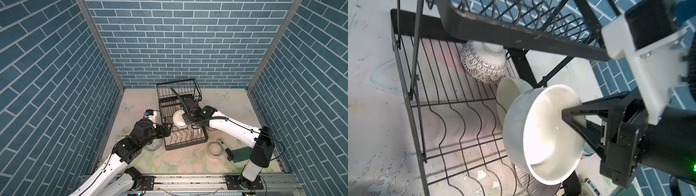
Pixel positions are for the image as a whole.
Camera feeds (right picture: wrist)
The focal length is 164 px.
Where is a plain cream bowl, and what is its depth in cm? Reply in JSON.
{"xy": [544, 135], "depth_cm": 23.8}
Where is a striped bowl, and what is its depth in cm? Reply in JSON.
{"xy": [534, 185], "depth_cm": 34.8}
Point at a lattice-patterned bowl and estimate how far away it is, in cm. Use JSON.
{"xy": [484, 64], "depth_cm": 35.5}
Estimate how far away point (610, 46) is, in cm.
14.5
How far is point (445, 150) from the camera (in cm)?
30.6
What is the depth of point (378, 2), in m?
0.351
